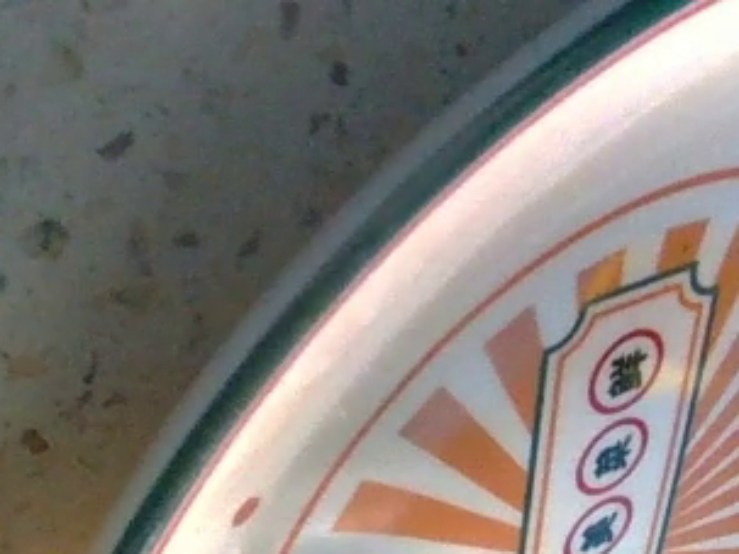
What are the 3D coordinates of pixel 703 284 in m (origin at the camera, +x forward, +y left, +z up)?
(0.112, -0.037, -0.001)

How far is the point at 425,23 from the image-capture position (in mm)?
83

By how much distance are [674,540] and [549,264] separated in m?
0.063

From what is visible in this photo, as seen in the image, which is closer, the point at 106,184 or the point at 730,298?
the point at 106,184

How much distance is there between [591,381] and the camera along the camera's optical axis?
0.109 m

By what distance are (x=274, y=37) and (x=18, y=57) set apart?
21 millimetres

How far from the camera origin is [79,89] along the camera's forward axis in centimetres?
6.9

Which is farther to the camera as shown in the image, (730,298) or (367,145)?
(730,298)

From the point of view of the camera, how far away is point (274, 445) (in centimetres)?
8.4

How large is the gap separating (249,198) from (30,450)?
1.16 inches

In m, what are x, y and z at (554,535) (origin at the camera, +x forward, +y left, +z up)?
(0.121, -0.023, -0.032)

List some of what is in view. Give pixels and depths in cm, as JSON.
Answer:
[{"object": "sunburst plate", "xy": [628, 503], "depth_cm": 12.7}]

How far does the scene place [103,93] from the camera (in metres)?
0.070

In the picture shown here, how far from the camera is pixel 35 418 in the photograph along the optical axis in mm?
80

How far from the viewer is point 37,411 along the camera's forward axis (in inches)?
3.13

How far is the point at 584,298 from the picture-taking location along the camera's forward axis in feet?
0.331
